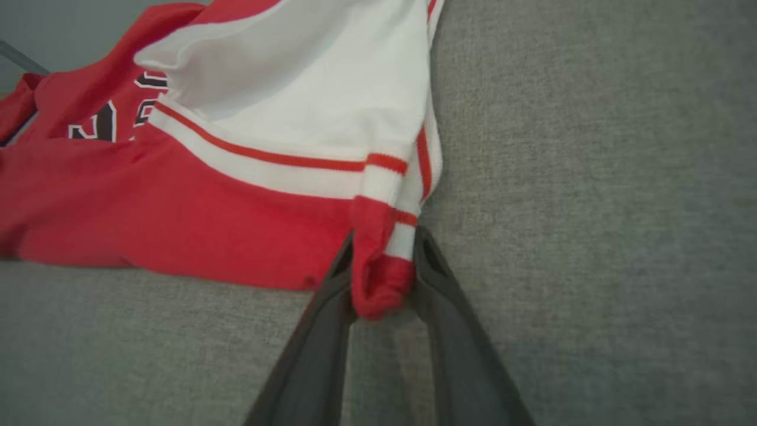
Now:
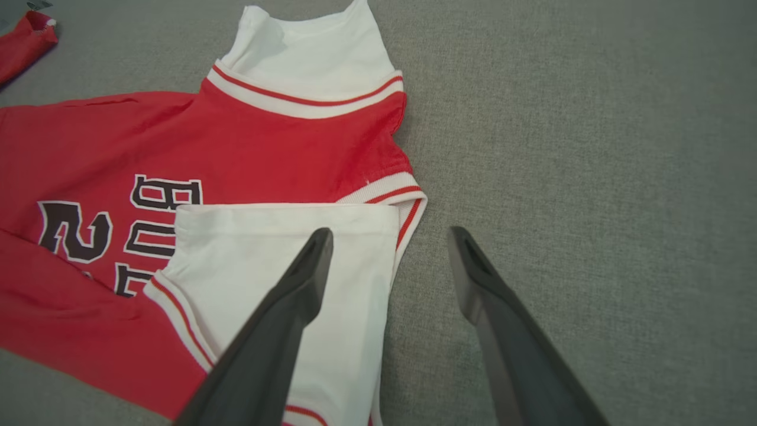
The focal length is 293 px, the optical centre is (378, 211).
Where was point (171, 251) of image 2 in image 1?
moved
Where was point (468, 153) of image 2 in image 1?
[557, 51]
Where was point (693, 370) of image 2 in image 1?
out of view
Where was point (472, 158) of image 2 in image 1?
[567, 56]
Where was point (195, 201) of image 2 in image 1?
moved
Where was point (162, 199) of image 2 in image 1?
moved
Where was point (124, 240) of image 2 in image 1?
moved
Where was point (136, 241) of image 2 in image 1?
moved
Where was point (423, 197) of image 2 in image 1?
moved
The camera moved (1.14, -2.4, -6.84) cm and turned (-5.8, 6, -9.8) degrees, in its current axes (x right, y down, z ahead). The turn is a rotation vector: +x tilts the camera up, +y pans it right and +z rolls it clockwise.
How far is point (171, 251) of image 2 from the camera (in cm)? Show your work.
Match in image 1: it moved, so can't triangulate
Depth by eye: about 18.6 cm
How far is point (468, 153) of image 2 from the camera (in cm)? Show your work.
Match in image 1: (557, 51)
Lens distortion: small
Corrected for the turn = (557, 51) rotated by (5.8, -6, 9.8) degrees = (552, 53)
Disparity in y = 53 - 153 = -100 px
Pixels from centre = 53 - 211 = -158 px
Depth = (focal length * move down - pixels from centre * move ahead) / disparity = (293 * (-2.4) - (-158) * (-6.84)) / (-100) = (-703.2 - 1080.72) / (-100) = -1783.92 / (-100) = 17.8 cm
